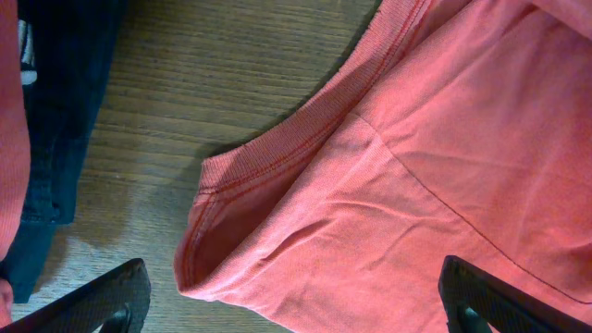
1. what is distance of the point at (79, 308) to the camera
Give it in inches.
2.6
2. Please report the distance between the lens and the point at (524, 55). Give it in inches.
6.2
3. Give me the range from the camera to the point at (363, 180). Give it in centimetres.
16.1
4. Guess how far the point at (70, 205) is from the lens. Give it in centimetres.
13.3
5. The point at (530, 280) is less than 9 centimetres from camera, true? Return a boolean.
False
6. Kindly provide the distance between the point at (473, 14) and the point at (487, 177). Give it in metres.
0.087
